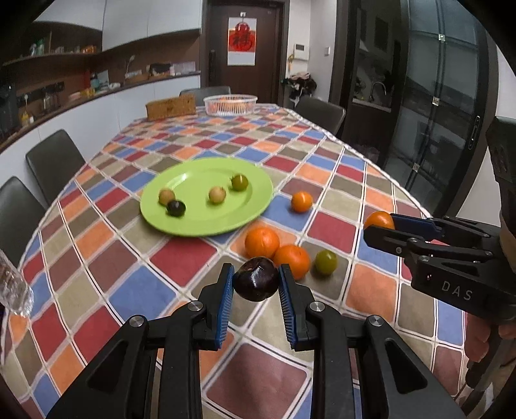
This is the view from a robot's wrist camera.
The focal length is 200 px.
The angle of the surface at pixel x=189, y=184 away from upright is 88 deg.
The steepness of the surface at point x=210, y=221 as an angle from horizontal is 19 deg.
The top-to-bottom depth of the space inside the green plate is 16mm.
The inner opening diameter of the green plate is 196mm.
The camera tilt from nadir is 51 deg.
